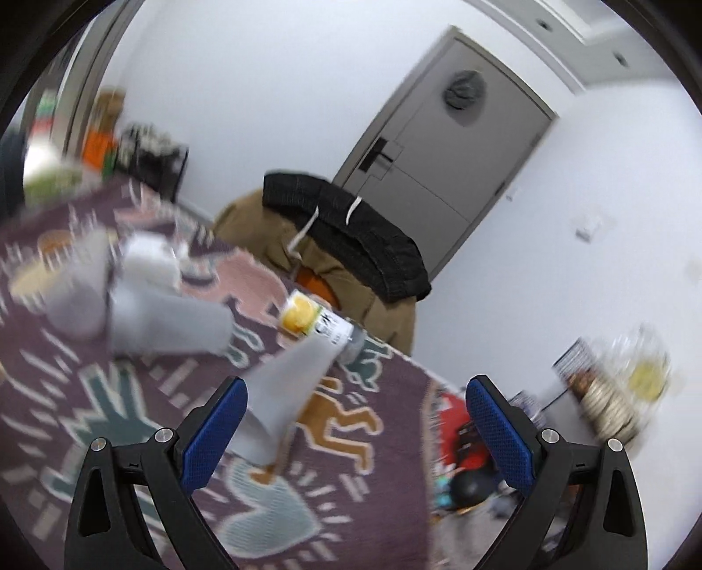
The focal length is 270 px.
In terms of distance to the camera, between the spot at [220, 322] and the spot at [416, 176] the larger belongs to the spot at [416, 176].
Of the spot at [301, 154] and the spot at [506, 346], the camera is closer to the spot at [506, 346].
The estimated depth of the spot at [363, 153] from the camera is 141.3 cm.
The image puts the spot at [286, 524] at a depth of 19.5 cm.
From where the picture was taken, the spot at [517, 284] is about 99.1 cm away.
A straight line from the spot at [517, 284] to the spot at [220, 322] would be 109.7 cm long.
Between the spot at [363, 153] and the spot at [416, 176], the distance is 34.5 cm.
